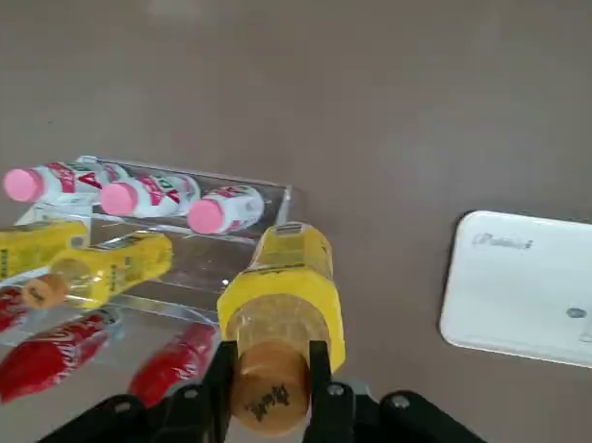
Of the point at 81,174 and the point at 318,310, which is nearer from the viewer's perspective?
the point at 318,310

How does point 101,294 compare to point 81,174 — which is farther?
point 81,174

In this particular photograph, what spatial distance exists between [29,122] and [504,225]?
32.03 inches

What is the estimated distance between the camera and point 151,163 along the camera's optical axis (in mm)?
630

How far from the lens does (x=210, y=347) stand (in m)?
0.447

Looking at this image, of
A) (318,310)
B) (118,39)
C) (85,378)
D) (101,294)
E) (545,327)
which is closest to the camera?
(318,310)

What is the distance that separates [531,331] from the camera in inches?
22.93

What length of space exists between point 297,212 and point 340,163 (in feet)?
0.340

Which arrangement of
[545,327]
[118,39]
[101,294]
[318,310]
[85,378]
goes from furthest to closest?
1. [85,378]
2. [118,39]
3. [545,327]
4. [101,294]
5. [318,310]

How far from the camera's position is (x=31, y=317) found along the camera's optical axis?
0.417 m

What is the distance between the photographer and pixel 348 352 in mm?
621

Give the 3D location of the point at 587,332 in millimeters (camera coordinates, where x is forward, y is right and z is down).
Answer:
(574, 454, 174)

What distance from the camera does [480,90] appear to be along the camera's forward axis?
56.0 centimetres

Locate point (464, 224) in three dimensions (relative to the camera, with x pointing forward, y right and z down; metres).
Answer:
(0.578, 0.262, 0.004)

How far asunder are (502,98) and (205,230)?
0.476 meters

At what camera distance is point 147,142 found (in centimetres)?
62.8

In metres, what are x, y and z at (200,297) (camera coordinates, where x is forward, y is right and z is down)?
(0.632, -0.162, 0.130)

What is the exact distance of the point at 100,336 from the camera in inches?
16.13

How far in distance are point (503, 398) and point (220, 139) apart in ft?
2.054

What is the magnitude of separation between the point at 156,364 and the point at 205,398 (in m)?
0.321

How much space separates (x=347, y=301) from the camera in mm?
613

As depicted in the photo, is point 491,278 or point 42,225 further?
point 491,278

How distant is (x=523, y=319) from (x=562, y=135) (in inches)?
11.30
